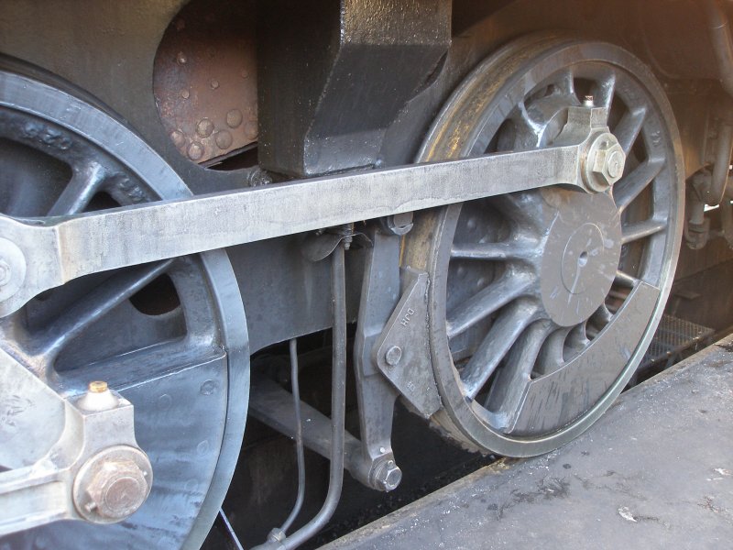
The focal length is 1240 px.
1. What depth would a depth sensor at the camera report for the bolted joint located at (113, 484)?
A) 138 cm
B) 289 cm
B)
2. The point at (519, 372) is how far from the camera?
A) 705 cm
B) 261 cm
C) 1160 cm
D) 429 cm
D)
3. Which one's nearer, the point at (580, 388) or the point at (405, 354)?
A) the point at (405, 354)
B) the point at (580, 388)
A)
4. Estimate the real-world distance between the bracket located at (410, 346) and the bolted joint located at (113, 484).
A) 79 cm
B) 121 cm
B)
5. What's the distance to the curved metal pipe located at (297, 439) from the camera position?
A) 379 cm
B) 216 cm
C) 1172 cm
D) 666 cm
A)
